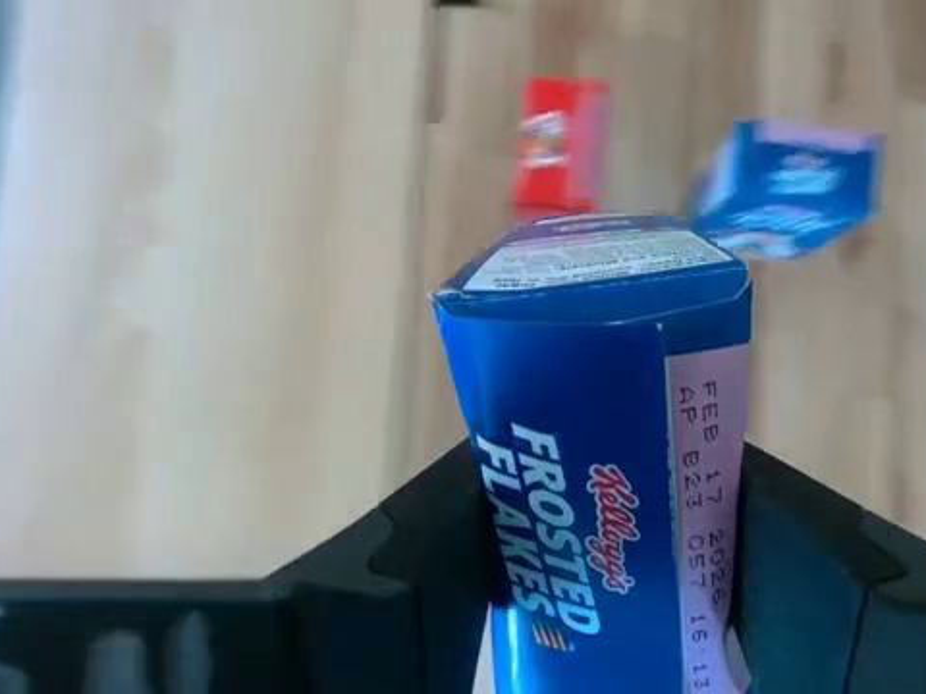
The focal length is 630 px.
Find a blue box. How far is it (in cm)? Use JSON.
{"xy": [593, 315], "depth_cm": 7.0}
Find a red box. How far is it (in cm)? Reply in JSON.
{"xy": [562, 128], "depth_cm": 31.1}
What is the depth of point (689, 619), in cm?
8.3
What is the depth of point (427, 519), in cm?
7.0
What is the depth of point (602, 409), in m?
0.07
